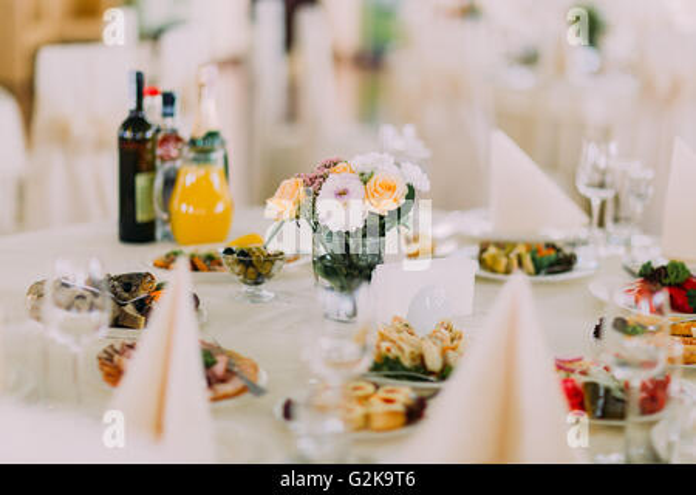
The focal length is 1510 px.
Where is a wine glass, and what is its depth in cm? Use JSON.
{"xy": [638, 362], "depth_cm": 179.7}
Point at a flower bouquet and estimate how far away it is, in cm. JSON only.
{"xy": [348, 218], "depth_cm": 214.7}
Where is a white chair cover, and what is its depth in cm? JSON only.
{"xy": [76, 133], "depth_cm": 403.2}
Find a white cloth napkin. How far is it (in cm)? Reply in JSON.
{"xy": [170, 379], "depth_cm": 169.7}
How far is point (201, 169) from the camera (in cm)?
258.0
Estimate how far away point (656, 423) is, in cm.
185.0
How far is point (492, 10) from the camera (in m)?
5.43
